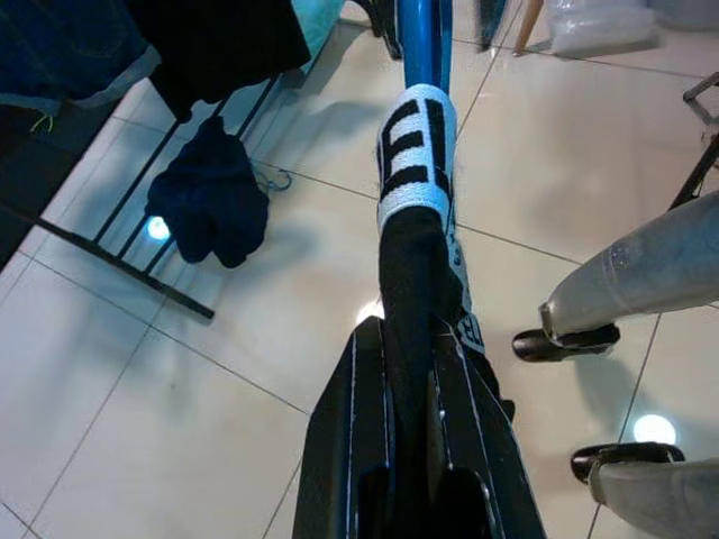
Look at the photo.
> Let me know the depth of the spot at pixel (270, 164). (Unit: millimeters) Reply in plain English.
The spot at pixel (270, 164) has a depth from the camera of 1217 mm.
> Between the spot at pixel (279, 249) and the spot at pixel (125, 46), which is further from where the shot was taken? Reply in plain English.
Between the spot at pixel (279, 249) and the spot at pixel (125, 46), the one that lies farther from the camera is the spot at pixel (279, 249).
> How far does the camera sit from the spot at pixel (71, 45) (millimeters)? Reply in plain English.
The spot at pixel (71, 45) appears at a camera distance of 720 mm.
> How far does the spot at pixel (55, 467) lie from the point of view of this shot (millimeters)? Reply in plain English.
In camera coordinates, the spot at pixel (55, 467) has a depth of 1035 mm.
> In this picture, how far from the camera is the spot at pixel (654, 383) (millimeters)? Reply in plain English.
Seen from the camera, the spot at pixel (654, 383) lies at a depth of 884 mm.
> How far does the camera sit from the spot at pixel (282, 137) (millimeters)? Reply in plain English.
From where the picture was taken, the spot at pixel (282, 137) is about 1242 mm away.
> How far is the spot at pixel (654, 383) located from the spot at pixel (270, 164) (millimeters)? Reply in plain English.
The straight-line distance between the spot at pixel (654, 383) and the spot at pixel (270, 164) is 1018 mm.
